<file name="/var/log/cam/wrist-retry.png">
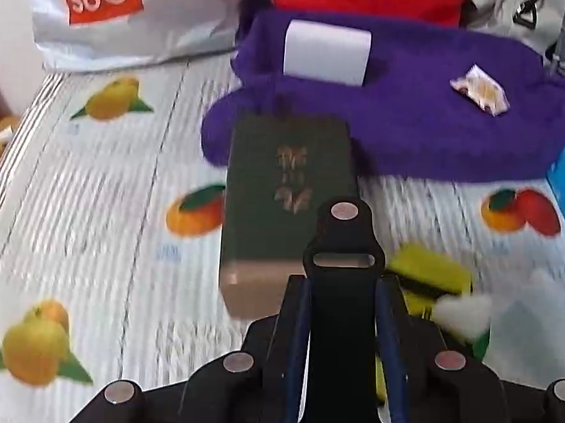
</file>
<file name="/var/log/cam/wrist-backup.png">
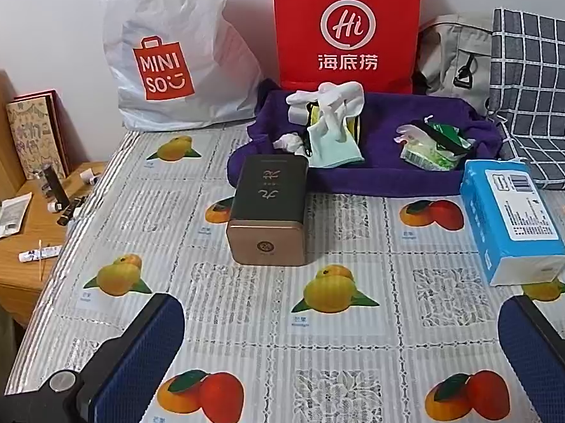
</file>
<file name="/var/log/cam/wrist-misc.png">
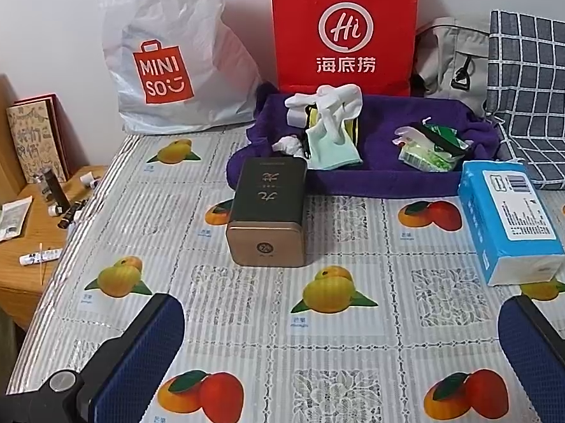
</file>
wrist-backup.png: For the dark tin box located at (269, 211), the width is 7.8 centimetres.
